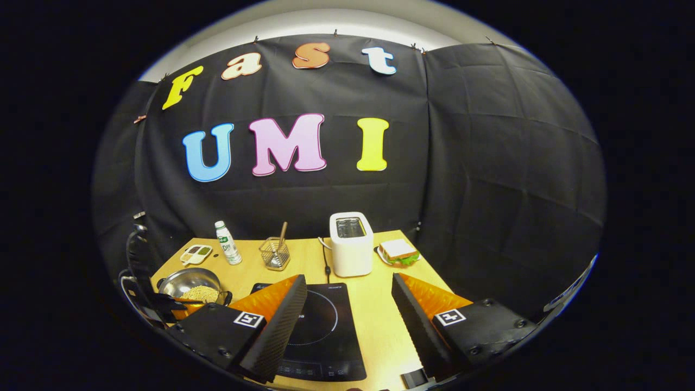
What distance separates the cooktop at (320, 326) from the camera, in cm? 28.7 cm or so.
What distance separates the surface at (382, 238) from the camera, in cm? 78.6 cm or so.
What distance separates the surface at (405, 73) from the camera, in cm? 83.8 cm or so.
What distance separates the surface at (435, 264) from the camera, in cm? 95.8 cm or so.
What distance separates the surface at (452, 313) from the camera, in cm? 6.1 cm or so.
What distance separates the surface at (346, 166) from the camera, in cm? 90.8 cm or so.
